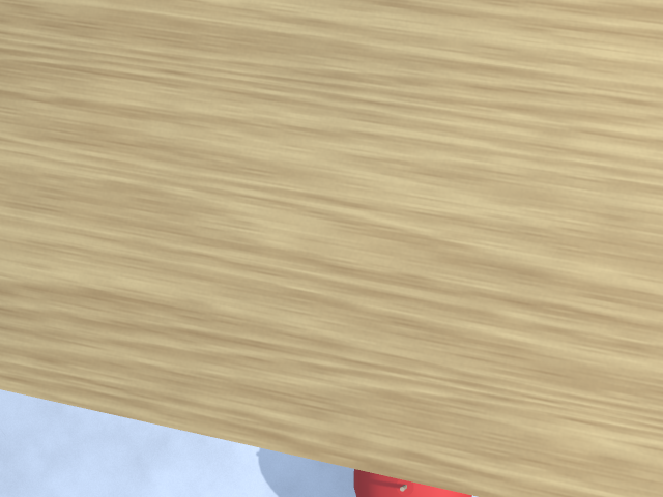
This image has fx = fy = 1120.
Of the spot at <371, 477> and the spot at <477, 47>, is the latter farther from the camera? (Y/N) N
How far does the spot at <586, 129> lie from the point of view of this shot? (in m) 0.217 meters
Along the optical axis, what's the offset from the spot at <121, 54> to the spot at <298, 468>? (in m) 0.456 meters
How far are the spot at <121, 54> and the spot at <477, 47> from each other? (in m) 0.076 meters
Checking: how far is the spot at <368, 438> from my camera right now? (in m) 0.222 meters
